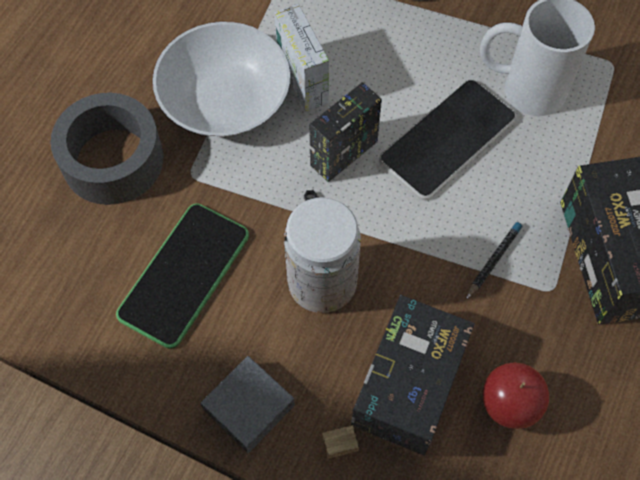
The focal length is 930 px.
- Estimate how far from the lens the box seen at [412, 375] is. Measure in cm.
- 82.5 centimeters
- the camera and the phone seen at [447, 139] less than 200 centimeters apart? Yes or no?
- Yes
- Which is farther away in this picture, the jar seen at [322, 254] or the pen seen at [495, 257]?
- The pen
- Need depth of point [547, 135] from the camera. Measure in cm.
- 100.0 centimeters
